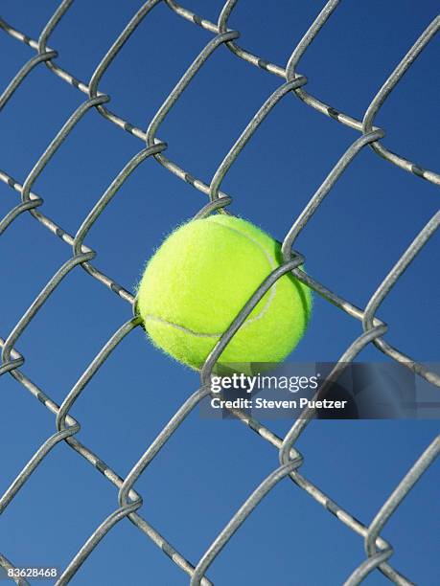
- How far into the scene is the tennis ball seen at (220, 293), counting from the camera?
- 0.548 m.
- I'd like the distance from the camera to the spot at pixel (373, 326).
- 0.509 m.
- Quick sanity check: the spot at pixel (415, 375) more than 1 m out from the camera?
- Nope.
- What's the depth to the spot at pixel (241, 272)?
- 0.549 m.
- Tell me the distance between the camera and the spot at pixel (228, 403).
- 0.550 m.
